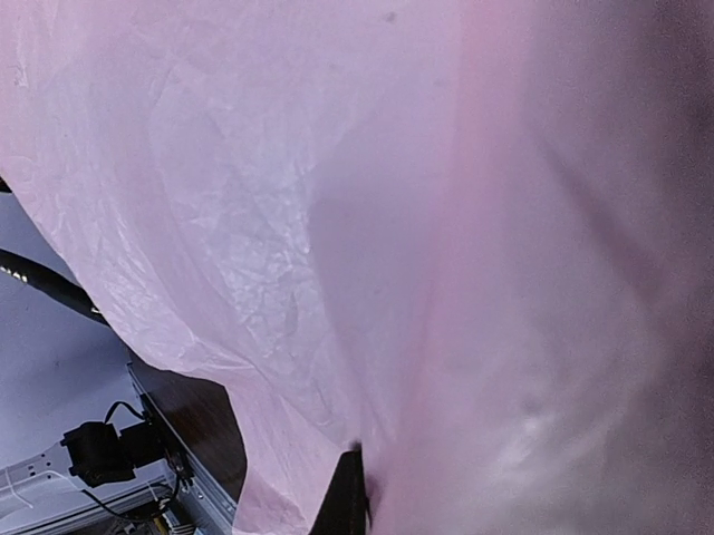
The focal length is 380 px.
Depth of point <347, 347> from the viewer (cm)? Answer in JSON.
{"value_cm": 10}
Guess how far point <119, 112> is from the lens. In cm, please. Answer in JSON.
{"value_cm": 11}
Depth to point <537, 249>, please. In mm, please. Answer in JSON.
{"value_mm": 69}
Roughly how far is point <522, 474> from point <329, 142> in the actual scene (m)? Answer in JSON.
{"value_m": 0.09}
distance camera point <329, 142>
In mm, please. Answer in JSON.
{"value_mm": 86}
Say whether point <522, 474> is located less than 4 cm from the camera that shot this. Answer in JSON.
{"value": false}
